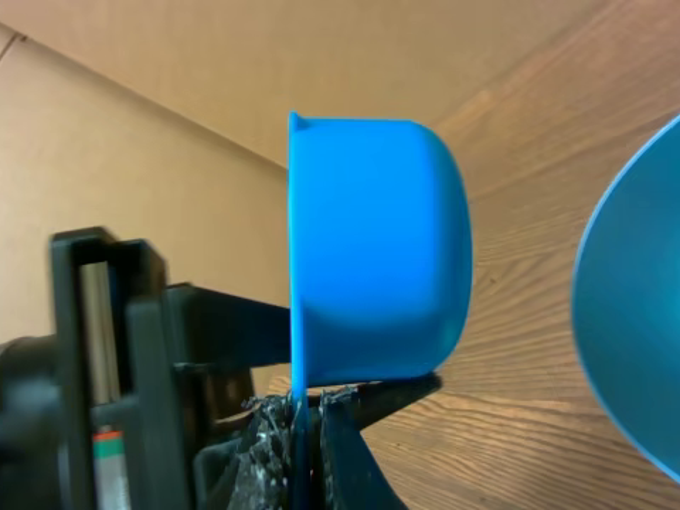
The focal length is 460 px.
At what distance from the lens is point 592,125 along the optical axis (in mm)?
392

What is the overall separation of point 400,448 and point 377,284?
1.362 feet

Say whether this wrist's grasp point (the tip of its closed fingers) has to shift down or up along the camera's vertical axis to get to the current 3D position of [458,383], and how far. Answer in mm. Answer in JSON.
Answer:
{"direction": "down", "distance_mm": 82}

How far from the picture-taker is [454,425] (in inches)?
16.05

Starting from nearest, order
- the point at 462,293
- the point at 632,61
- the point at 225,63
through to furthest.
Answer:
the point at 462,293, the point at 632,61, the point at 225,63

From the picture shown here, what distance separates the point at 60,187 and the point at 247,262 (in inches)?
12.78

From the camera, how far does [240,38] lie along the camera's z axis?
1.920ft

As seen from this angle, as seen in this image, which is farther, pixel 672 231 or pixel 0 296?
pixel 0 296

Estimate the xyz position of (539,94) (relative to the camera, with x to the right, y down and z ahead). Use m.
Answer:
(0.199, -0.162, 0.469)

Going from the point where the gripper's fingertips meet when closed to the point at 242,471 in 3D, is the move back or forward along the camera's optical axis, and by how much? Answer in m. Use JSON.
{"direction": "back", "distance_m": 0.032}

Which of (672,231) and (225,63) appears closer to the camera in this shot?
(672,231)

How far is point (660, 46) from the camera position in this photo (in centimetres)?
36.2

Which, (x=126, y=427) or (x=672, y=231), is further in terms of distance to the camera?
(x=672, y=231)

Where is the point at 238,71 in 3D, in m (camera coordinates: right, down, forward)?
(-0.144, -0.260, 0.642)

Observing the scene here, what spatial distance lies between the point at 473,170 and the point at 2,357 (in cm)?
48.9

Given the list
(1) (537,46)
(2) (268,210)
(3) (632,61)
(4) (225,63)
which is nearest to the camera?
(3) (632,61)

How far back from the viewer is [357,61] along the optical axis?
1.895 ft

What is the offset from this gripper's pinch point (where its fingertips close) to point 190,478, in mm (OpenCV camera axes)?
(-28, 15, 5)

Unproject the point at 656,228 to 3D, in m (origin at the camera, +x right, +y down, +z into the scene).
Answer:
(0.155, -0.013, 0.232)

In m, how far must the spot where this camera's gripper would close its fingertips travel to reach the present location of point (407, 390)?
0.048

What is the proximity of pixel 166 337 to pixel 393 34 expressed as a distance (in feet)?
1.694

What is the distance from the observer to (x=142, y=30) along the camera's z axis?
2.001 feet

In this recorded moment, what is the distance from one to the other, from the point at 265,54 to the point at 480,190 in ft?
1.096

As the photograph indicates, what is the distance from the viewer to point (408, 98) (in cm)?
61.8

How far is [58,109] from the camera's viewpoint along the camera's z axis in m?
0.715

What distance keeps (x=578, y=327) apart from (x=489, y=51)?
40.8cm

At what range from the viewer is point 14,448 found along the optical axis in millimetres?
102
